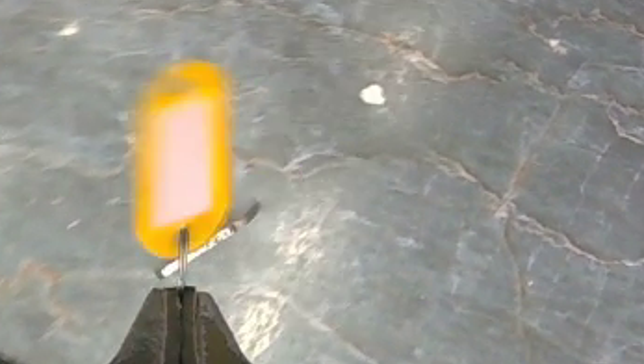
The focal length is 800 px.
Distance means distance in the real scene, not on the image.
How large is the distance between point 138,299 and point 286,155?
0.076 meters

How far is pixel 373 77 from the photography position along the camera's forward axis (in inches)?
10.09

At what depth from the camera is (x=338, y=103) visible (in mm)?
259

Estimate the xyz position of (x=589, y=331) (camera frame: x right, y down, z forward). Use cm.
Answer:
(8.8, 5.1, 28.4)

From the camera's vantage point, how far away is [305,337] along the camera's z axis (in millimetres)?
284

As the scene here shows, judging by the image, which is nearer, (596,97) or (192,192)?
(192,192)

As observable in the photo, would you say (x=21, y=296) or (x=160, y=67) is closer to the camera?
(x=160, y=67)

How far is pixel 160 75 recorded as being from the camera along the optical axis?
254 millimetres

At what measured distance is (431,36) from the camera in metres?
0.253

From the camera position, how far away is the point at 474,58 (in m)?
0.255

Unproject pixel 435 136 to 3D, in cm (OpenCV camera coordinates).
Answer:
(3.4, -1.4, 26.2)

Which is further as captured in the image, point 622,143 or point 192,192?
point 622,143

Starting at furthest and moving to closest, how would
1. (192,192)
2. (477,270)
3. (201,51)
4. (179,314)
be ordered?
1. (477,270)
2. (201,51)
3. (192,192)
4. (179,314)

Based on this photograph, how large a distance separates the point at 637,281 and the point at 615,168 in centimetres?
4.0

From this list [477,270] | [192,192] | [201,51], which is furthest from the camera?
[477,270]

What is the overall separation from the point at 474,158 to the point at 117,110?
0.379ft

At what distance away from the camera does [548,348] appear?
0.938ft

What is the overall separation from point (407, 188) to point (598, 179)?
59 millimetres

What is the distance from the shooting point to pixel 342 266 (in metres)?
0.276

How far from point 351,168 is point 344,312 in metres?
0.052

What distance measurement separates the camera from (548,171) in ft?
0.875

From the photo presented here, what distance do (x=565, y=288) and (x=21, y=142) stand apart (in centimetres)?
18.8

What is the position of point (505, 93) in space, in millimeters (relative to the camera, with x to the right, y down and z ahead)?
(55, -27, 259)
